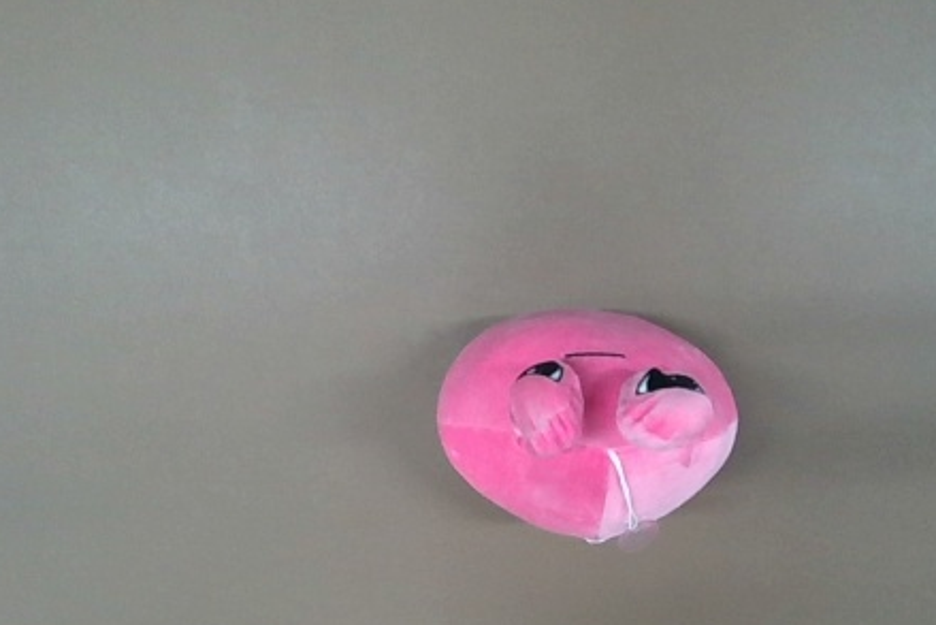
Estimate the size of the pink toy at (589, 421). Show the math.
Real size ≈ 17.4 cm
Edges: (458, 356), (706, 480)
Size in the image = √((706 − 458)² + (480 − 356)²) = 277 px
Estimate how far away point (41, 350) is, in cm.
61.3
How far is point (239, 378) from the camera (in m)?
0.615
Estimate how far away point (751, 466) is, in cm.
62.3
